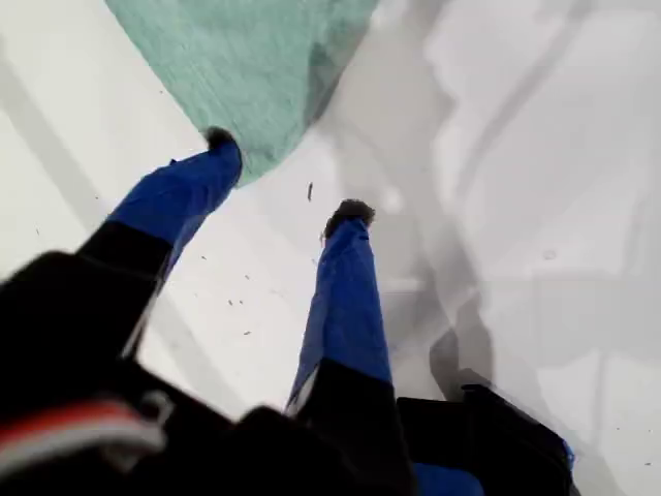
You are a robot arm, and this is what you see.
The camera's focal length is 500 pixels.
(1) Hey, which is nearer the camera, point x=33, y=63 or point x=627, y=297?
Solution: point x=627, y=297
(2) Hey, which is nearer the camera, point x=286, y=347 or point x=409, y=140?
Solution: point x=409, y=140
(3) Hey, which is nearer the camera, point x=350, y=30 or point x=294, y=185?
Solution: point x=350, y=30
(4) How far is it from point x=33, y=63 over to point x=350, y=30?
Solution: about 209 mm
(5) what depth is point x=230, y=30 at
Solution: about 270 mm
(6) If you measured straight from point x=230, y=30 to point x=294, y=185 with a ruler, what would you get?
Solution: about 90 mm
